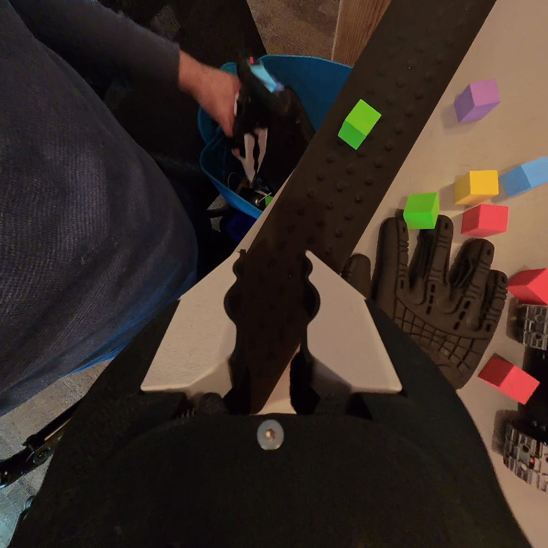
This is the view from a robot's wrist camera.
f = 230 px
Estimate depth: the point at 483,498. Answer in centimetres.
I'd say 4.4 centimetres.

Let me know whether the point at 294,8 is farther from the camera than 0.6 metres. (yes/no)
Yes.

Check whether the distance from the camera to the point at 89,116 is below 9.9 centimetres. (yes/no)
No.

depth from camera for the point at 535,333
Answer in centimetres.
21.3 centimetres, roughly.

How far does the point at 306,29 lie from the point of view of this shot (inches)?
Its depth is about 56.3 inches.

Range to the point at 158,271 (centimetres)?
It's roughly 29.2 centimetres from the lens.

